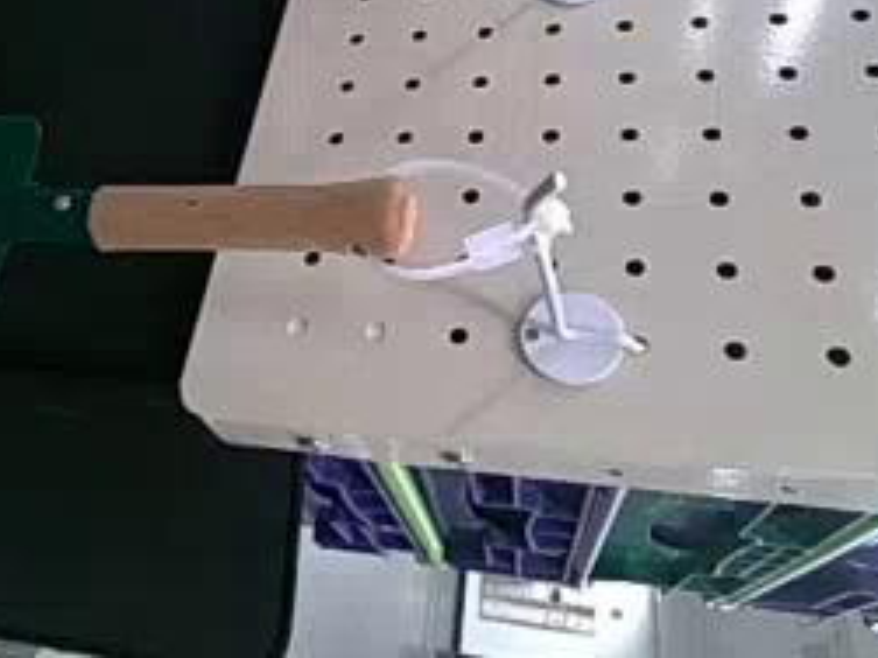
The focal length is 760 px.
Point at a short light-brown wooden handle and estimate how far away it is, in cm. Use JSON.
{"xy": [337, 215], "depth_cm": 18.1}
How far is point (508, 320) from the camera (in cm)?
25.9
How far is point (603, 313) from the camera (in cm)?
25.0
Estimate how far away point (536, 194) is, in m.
0.178
